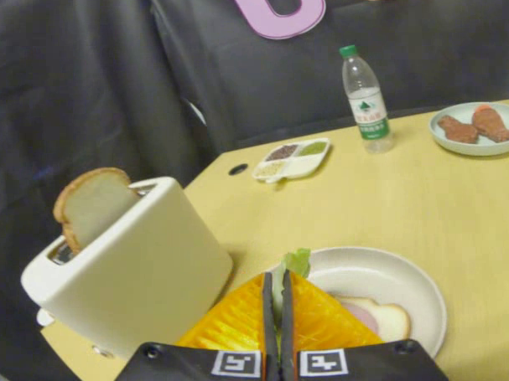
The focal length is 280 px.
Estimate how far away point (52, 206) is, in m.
0.571
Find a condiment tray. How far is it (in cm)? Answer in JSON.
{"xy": [291, 161], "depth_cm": 62.0}
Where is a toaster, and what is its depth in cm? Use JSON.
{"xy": [141, 270], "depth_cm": 21.5}
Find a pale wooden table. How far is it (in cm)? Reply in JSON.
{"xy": [492, 210], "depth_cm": 27.3}
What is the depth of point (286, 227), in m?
0.423
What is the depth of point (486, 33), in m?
0.520
